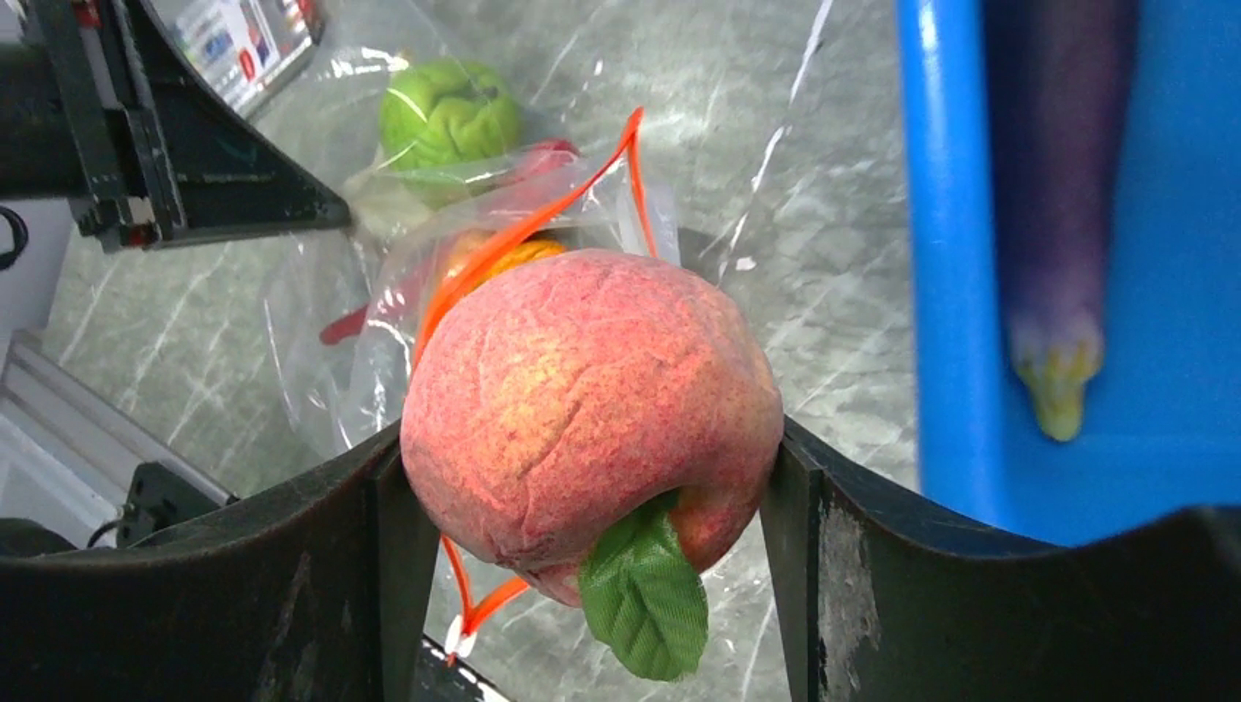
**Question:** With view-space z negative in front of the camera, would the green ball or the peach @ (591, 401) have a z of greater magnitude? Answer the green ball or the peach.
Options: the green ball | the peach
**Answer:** the green ball

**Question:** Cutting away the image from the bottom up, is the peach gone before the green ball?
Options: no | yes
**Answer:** yes

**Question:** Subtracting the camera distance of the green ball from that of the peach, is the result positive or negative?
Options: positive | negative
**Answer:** negative

